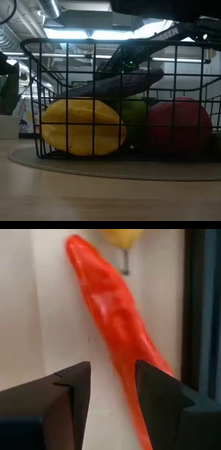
Prompt: Along the approach axis only, how far from the fingertips to the black frame rail near [204, 309]? Answer in meters.
Response: 0.019 metres

Prompt: how should the end effector move to reach the long red-orange carrot near [108, 315], relative to itself
Answer in meters.
Response: 0.001 metres left, then 0.033 metres up, then 0.000 metres back

Prompt: Looking at the gripper, is the black frame rail near [204, 309] off to its left or its right?
Response: Right

Prompt: Determine the vertical component, in the gripper camera image, of the black frame rail near [204, 309]'s offset from the gripper's pointing line. Answer in meters.
Response: 0.032 metres up

